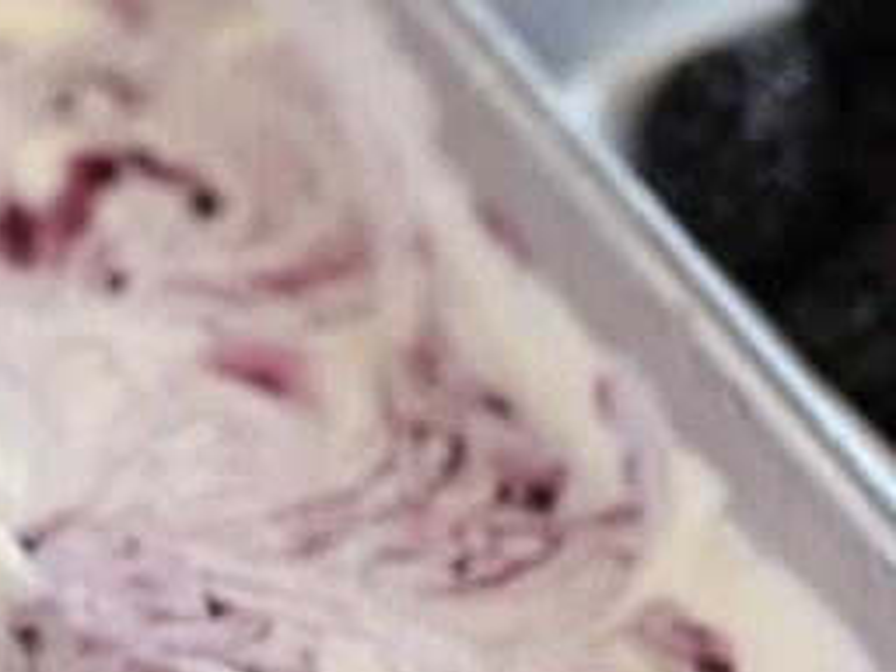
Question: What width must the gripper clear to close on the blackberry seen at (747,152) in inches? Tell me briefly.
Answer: Probably around 0.8 inches.

